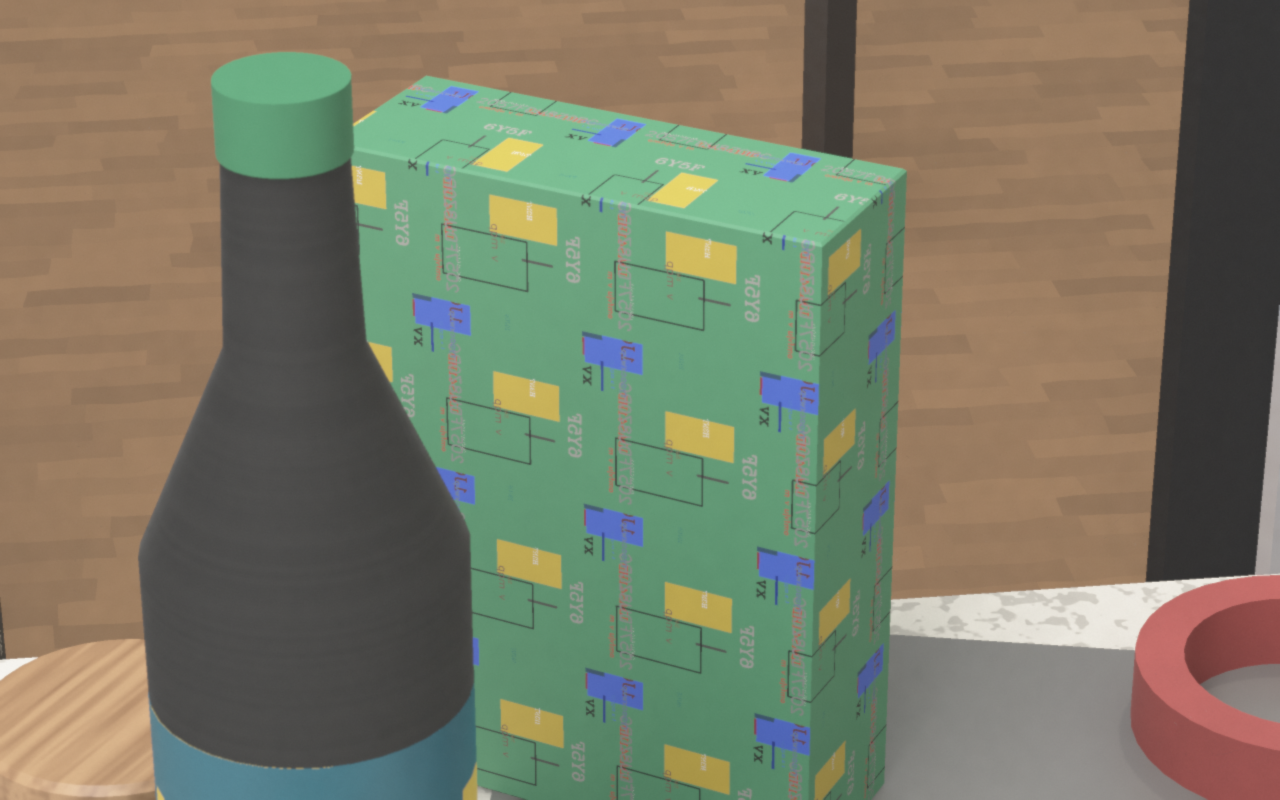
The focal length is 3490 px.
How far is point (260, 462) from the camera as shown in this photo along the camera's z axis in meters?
0.765

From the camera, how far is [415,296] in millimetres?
980

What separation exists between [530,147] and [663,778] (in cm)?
18.8

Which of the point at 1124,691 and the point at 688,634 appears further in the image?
the point at 1124,691

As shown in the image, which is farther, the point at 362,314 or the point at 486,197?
the point at 486,197

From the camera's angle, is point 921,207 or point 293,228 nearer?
point 293,228

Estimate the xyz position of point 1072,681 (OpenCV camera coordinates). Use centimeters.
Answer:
(13.6, 8.9, 110.0)

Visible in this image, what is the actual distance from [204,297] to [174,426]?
0.282 m

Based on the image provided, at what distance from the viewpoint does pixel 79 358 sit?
3.413m

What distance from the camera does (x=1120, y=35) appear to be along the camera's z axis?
4185 millimetres

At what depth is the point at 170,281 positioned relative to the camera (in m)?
3.571

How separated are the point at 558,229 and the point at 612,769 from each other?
170 millimetres

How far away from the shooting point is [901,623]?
3.721 ft

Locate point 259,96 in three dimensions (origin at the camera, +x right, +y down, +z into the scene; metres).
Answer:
(-0.080, -0.064, 0.738)

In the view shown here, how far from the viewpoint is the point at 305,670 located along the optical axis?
771mm

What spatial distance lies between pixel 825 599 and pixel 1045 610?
192 mm

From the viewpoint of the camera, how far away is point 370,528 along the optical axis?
77.0cm
